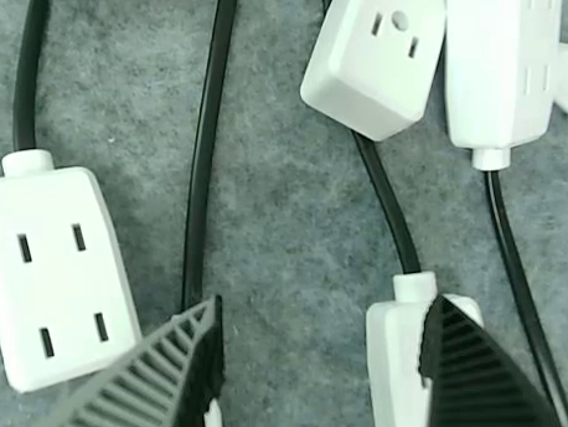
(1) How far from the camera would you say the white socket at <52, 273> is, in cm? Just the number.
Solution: 12.8
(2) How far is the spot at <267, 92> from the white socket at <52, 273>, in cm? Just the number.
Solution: 8.1
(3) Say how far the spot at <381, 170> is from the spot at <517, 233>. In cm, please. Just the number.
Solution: 5.1
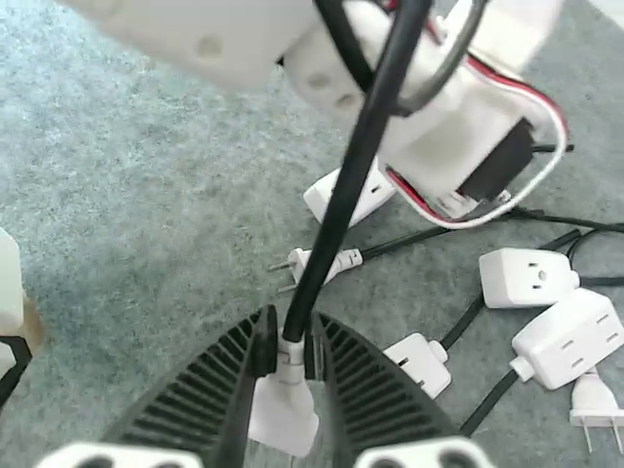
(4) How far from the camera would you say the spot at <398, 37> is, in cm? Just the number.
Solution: 9.5
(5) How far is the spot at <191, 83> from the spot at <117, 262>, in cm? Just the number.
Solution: 12.7
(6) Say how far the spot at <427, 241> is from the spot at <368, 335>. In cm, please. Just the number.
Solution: 6.8
